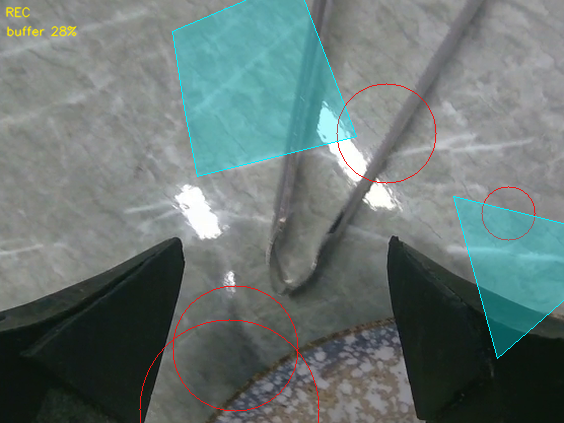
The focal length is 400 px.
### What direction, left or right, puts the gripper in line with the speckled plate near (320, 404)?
Right

